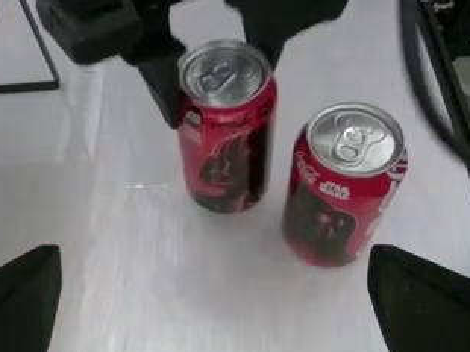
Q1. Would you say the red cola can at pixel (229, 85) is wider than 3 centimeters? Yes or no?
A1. yes

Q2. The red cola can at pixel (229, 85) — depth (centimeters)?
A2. 28.4 centimeters

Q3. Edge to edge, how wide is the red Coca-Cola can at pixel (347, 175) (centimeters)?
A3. 6.1 centimeters

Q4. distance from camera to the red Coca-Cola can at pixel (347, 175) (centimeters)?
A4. 27.2 centimeters

